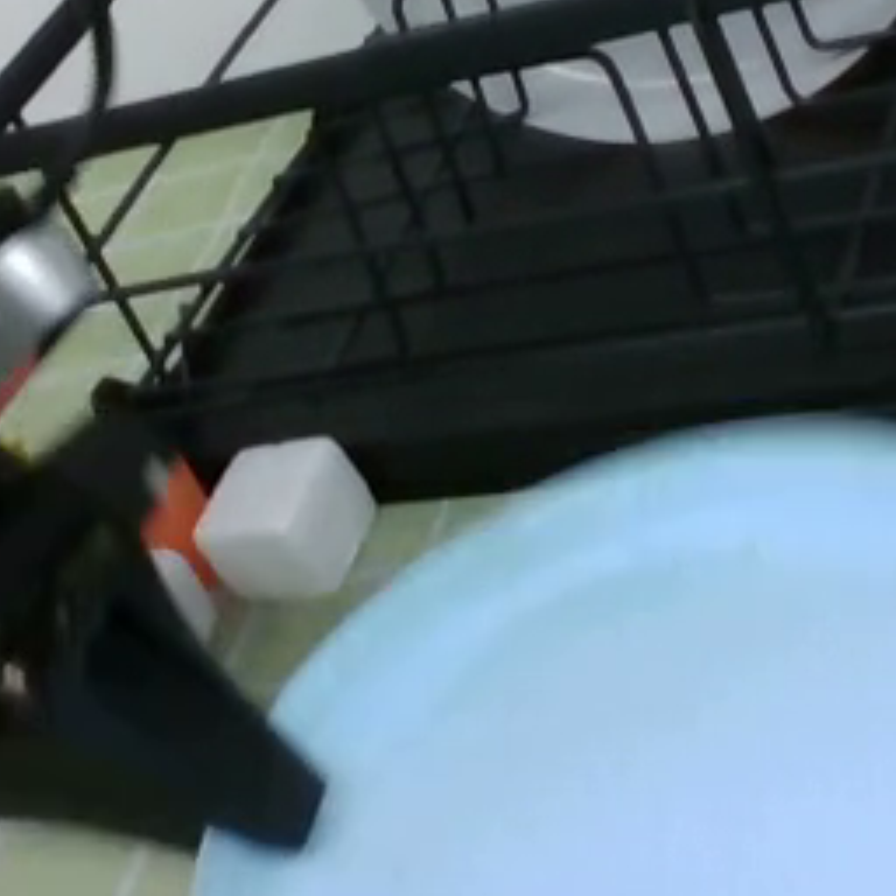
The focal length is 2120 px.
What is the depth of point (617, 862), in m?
0.404
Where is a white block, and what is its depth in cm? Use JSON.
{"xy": [288, 519], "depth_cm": 53.5}
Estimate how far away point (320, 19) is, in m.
0.821
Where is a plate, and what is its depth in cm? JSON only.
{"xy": [729, 757], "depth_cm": 41.2}
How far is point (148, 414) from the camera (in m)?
0.586
